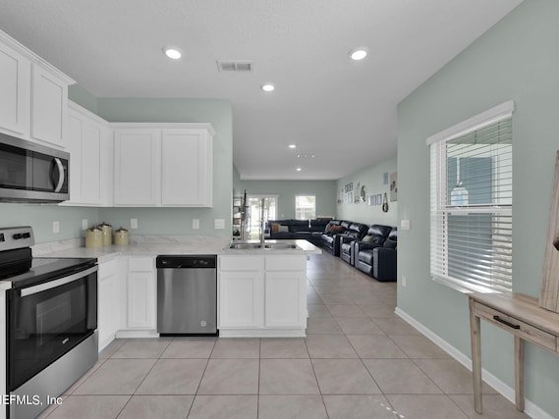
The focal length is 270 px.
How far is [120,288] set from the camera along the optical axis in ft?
8.35

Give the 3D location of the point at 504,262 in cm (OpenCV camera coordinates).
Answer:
(164, 39, 204)

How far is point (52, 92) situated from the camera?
6.38 feet

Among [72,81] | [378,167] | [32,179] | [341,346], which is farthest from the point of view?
[378,167]

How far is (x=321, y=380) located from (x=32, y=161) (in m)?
2.61

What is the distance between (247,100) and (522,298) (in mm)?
3035

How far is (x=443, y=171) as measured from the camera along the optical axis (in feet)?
8.66

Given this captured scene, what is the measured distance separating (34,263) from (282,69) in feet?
8.47

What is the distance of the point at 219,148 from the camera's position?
3.25 meters

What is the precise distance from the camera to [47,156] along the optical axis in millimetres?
1893

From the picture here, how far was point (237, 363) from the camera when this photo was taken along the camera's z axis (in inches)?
88.7

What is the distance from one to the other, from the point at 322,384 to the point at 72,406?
1.71 meters

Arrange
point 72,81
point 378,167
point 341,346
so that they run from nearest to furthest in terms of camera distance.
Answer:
point 72,81, point 341,346, point 378,167

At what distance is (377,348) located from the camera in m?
2.57

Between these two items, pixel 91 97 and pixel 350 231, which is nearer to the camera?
pixel 91 97

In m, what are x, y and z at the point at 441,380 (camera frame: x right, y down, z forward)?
(1.23, 1.30, 2.10)

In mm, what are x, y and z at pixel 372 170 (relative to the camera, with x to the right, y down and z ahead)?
(2615, -1112, 7714)

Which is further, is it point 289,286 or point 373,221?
point 373,221

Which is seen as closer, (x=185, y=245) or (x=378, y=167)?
(x=185, y=245)

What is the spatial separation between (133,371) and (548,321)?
8.84 feet

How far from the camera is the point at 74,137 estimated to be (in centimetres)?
236

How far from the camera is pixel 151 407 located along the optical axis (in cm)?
173

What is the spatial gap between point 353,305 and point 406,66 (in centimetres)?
292
